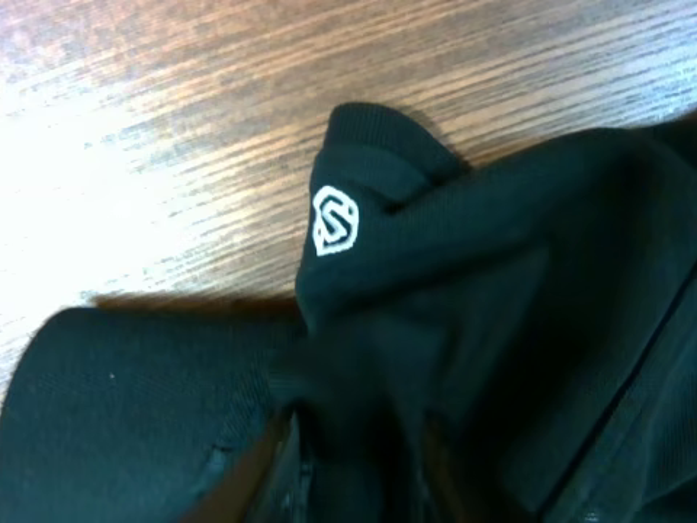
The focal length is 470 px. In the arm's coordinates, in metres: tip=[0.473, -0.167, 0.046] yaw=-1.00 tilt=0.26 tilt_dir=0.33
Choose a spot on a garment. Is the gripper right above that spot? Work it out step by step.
Garment: at (564, 297)
Going straight down, the gripper lands at: (355, 387)
Error right in the image ≈ 0.057 m
Error up in the image ≈ 0.018 m
Image right, in the arm's axes = (cos(yaw), sin(yaw)) = (cos(-1.00), sin(-1.00)) = (0.540, -0.841)
Image up, in the arm's axes = (-sin(yaw), cos(yaw)) = (0.841, 0.540)
Move = error right × image right + error up × image up = 0.057 × (0.540, -0.841) + 0.018 × (0.841, 0.540) = (0.046, -0.038) m
Goal = tip + move = (0.473, -0.167) + (0.046, -0.038) = (0.519, -0.205) m
Length of the move = √(0.046² + (-0.038)²) = 0.060 m
Lined up (within 0.02 m)? 0.060 ≥ 0.02, so no
